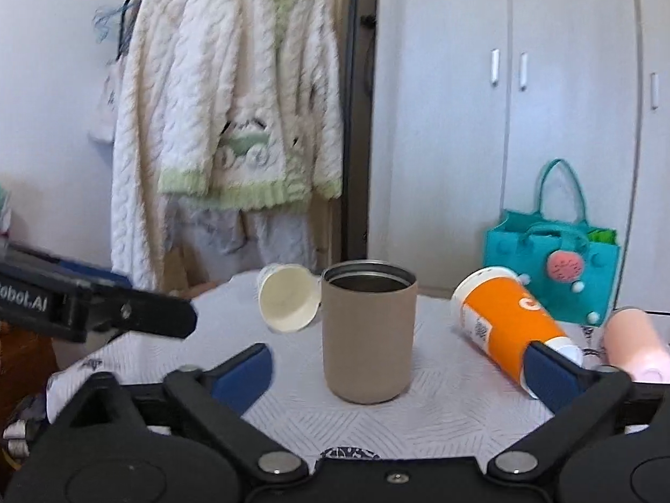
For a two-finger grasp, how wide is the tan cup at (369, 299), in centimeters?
7.0 centimeters
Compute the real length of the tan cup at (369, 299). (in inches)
4.6 inches
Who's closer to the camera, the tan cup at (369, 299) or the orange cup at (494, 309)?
the tan cup
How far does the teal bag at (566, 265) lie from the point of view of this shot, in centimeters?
75.4 centimeters
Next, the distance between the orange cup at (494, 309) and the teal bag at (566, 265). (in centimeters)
46.0 centimeters
